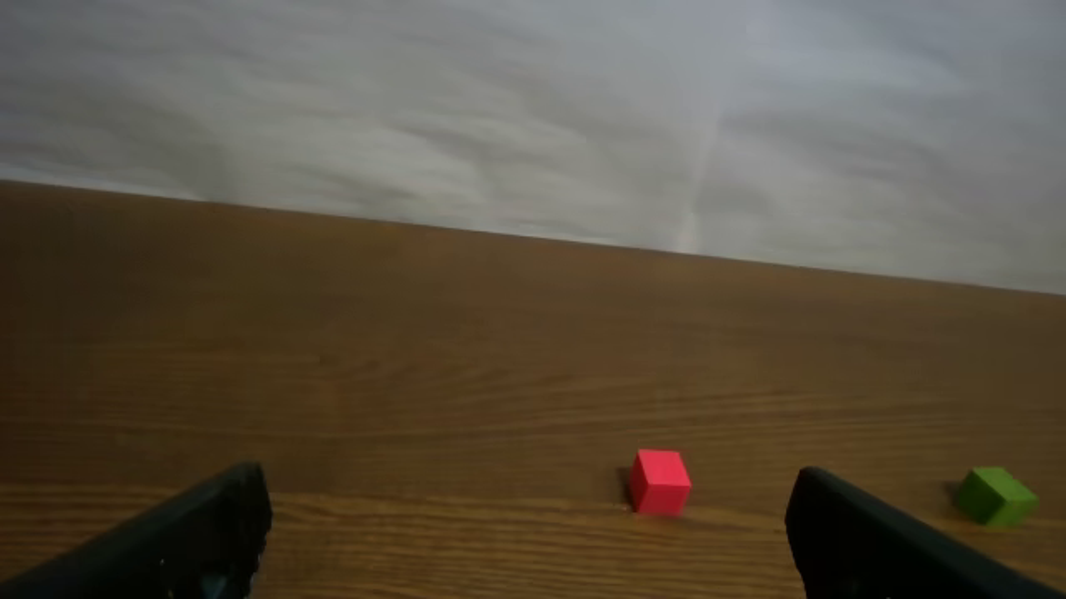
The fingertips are 17.4 cm off the tabletop.
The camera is 25.2 cm above the tabletop.
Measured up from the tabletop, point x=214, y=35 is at 17.5 cm.
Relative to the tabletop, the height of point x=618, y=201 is 5.4 cm.
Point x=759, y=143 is 14.2 cm above the tabletop.
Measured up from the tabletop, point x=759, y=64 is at 22.3 cm.
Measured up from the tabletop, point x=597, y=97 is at 16.6 cm.
